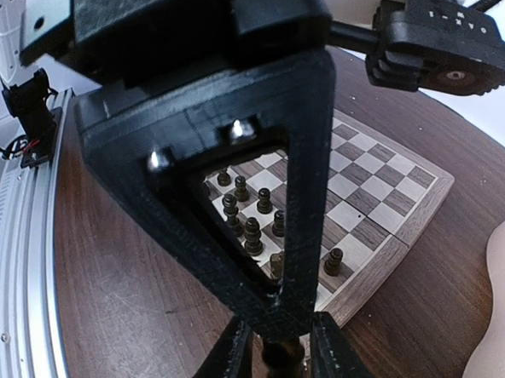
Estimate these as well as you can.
How far past the fingertips, in the pointing direction, is the chessboard located at (386, 191), in centimeters? Digits only.
Answer: 21.1
left or right to line up w/ the chessboard located at (386, 191)?
Answer: right
